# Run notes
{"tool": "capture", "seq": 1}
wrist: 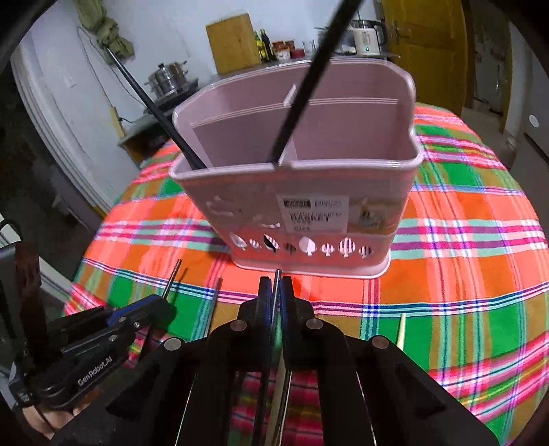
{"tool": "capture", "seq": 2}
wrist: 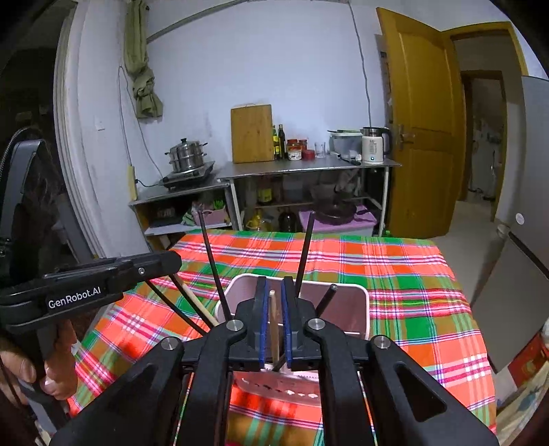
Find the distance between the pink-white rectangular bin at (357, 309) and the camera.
19.9 cm
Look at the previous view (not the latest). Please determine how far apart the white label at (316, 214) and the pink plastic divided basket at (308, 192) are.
1.8 cm
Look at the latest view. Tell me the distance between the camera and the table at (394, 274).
37.8 cm
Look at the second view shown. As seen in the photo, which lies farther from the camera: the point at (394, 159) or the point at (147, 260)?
The point at (394, 159)
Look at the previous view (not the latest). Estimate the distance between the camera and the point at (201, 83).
117.3 cm
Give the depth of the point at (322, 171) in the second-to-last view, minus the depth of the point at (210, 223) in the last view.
-124.7 cm
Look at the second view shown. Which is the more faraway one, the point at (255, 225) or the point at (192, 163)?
The point at (255, 225)
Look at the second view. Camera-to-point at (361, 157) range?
125.7 cm
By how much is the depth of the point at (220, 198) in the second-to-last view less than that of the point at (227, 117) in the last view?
132.3 cm
